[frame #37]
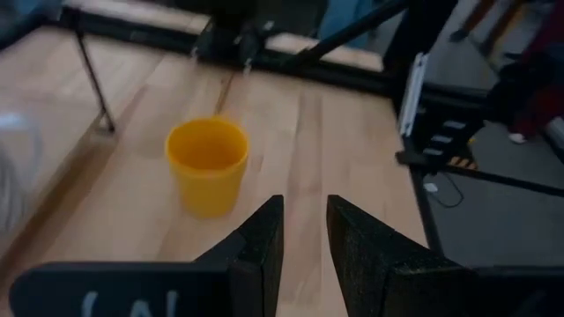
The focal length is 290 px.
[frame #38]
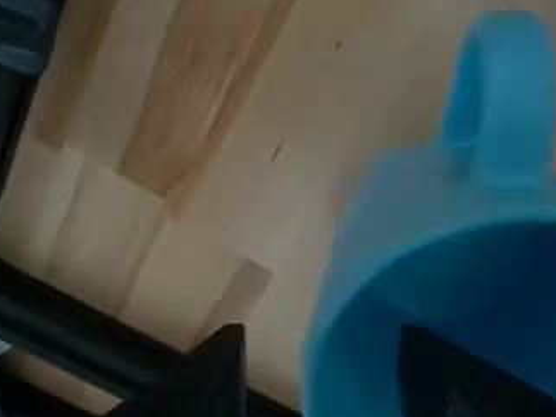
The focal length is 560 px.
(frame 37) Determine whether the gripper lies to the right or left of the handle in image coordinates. right
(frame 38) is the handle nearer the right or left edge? right
